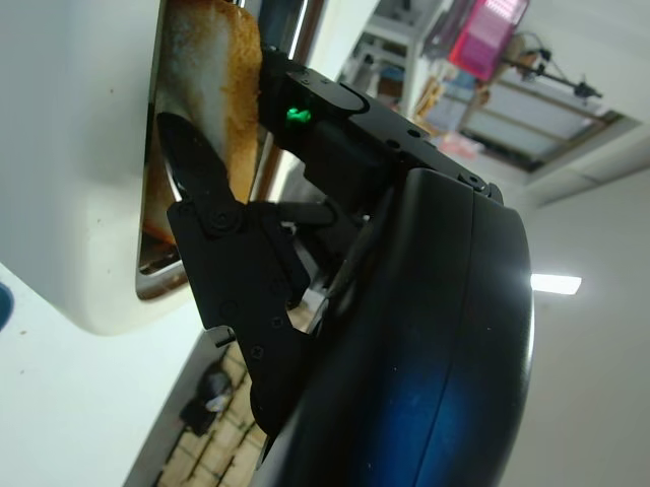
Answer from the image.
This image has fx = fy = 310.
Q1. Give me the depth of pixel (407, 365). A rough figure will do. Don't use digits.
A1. Five centimetres

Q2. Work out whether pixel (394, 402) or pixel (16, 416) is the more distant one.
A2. Pixel (16, 416)

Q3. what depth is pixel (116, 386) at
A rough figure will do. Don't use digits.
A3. Forty-three centimetres

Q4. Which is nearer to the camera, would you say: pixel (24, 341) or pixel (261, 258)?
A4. Pixel (261, 258)

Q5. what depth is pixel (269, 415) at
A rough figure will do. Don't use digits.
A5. Six centimetres

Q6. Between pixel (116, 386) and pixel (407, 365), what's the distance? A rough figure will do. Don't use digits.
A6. Fifty-two centimetres

